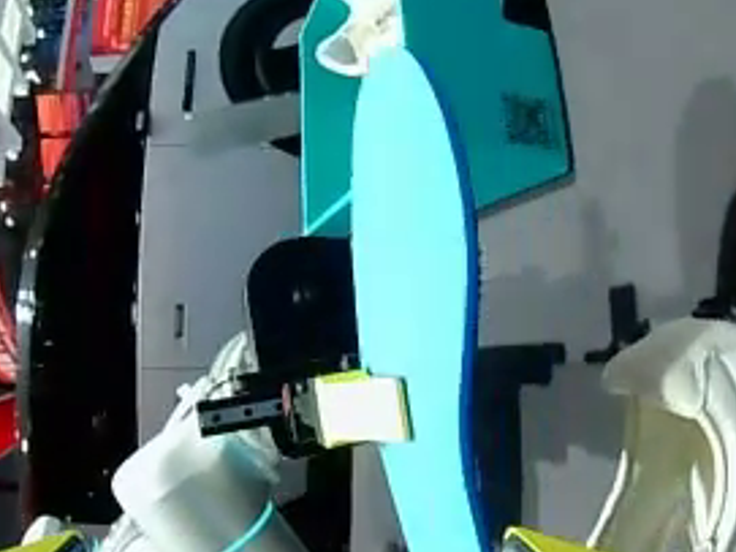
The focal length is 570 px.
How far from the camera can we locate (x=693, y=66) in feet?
1.003

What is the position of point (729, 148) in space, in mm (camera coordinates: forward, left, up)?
(286, -214, 79)

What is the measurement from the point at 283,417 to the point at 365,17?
0.479m

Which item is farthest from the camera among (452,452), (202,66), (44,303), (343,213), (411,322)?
(202,66)

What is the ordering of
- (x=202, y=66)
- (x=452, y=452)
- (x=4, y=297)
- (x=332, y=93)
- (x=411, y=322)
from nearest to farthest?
(x=452, y=452)
(x=411, y=322)
(x=332, y=93)
(x=202, y=66)
(x=4, y=297)

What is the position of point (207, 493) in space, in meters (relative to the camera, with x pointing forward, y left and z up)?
(0.389, 0.115, -0.158)

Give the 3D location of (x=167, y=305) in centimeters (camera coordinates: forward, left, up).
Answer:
(250.0, 90.7, -12.6)

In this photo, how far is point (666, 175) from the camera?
340 millimetres

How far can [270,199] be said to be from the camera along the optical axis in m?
2.722

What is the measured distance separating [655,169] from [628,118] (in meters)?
0.047

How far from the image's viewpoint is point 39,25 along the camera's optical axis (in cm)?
600.9

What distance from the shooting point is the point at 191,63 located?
265.7 cm

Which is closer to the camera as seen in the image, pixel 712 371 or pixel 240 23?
pixel 712 371

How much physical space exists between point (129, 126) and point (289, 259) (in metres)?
2.618

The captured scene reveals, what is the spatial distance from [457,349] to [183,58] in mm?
2879

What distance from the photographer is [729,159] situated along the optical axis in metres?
0.287

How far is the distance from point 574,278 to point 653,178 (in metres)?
0.113

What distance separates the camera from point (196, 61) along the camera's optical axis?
2.667 m

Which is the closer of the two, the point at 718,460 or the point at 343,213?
the point at 718,460

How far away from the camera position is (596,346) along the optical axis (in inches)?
16.08

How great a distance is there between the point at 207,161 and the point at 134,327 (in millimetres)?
864

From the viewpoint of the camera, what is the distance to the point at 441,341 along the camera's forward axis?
0.558ft

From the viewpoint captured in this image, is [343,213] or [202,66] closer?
[343,213]
